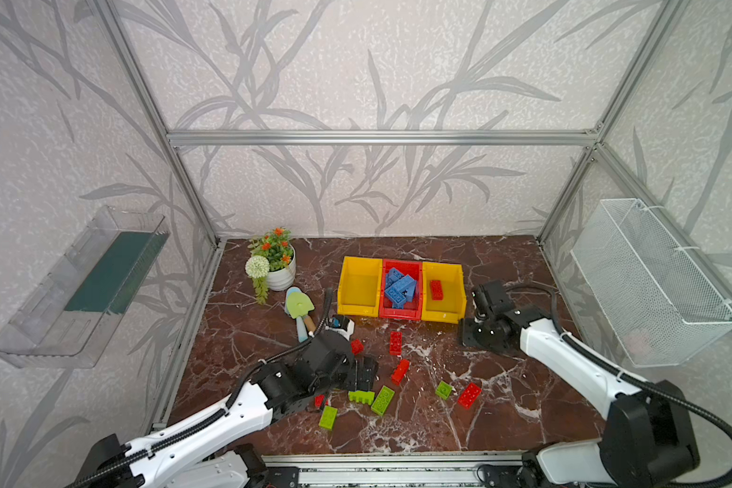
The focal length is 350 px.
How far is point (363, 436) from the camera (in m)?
0.82
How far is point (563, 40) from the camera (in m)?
0.81
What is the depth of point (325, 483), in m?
0.77
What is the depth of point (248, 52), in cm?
81.9
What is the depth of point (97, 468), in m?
0.41
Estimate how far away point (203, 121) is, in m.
0.94
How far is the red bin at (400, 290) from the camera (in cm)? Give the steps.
Edges: (400, 259), (400, 320)
Physical size ≈ 18.8 cm
Apparent size = 320 - 259 = 61 px
Depth = focal length × physical size / apparent size = 350 × 18.8 / 61 = 107.9 cm
